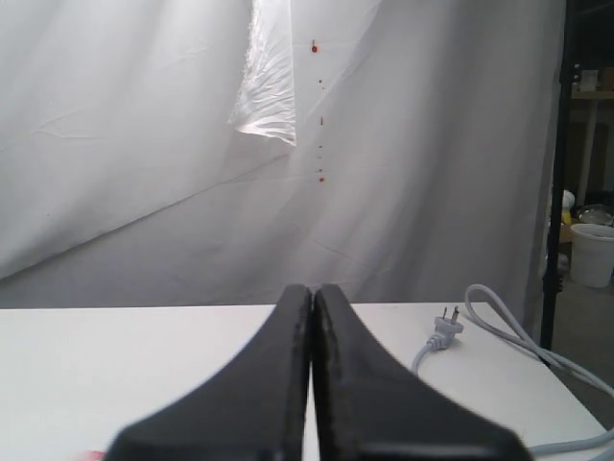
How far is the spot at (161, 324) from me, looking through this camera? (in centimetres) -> 65.9 cm
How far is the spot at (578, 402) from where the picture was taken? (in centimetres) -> 50.2 cm
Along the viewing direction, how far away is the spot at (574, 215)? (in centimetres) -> 276.6 cm
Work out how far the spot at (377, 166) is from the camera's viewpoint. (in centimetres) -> 100.9 cm
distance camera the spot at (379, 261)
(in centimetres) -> 105.8 cm
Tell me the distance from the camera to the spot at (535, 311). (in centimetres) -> 116.4 cm
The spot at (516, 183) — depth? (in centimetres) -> 107.4 cm
